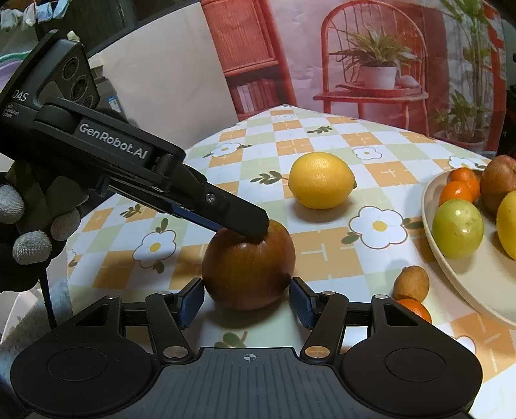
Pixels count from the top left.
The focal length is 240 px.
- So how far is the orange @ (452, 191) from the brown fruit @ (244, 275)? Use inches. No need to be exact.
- 8 in.
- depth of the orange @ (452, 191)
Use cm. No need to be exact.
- 15 cm.
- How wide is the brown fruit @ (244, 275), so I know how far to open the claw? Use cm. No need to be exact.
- 5 cm.
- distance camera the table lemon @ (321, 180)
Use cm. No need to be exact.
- 20 cm.
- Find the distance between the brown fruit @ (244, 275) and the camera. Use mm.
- 124 mm.
